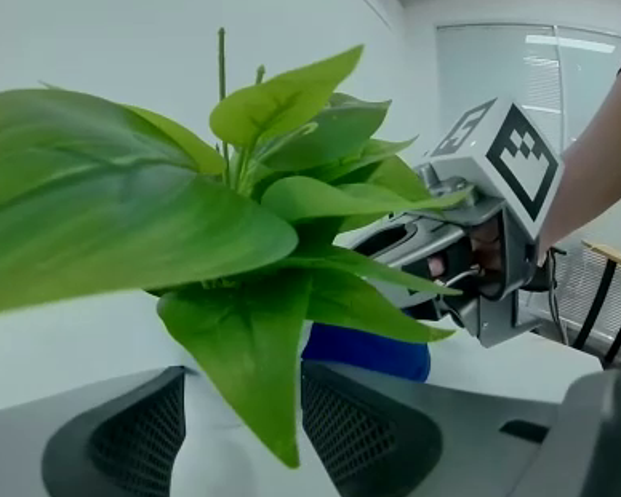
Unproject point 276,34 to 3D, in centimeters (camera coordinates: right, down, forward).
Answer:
(-8.0, -86.2, 79.8)

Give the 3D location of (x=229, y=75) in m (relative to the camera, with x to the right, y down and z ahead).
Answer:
(-0.237, -0.591, 0.689)

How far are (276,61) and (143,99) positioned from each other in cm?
57.4

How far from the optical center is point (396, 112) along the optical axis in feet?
6.199

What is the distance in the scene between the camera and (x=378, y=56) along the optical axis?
59.94 inches

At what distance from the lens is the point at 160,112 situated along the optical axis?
1.784ft

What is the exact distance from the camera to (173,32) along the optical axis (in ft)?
1.636

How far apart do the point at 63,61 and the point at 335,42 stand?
125.3cm

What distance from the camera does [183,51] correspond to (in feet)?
1.773

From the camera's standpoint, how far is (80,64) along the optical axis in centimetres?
33.3

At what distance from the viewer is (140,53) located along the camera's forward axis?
445 millimetres

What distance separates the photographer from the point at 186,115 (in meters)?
0.607

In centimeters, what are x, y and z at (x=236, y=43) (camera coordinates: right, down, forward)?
(-20.9, -71.9, 67.4)

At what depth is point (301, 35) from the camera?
0.910 metres
